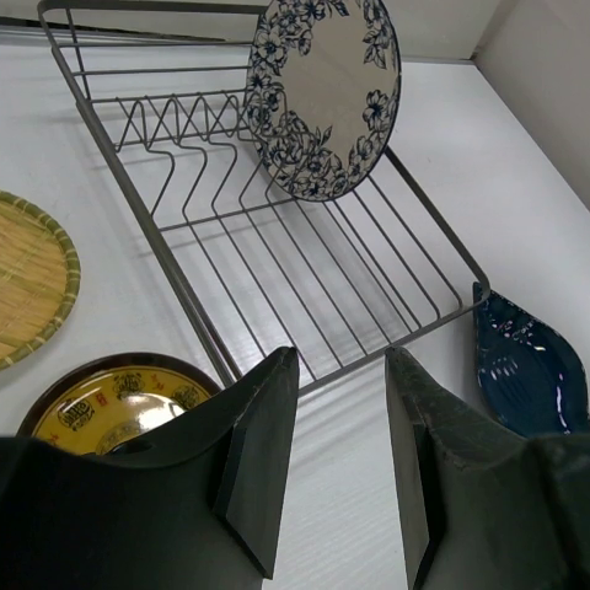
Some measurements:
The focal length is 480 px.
The side of the gripper that the grey deer plate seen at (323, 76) is on is the left.
From the fingertips, the distance to the dish rack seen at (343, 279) comes to 37.1 centimetres.
Along the gripper's pointing direction, the grey deer plate lies ahead of the fingertips by 37.1 centimetres.
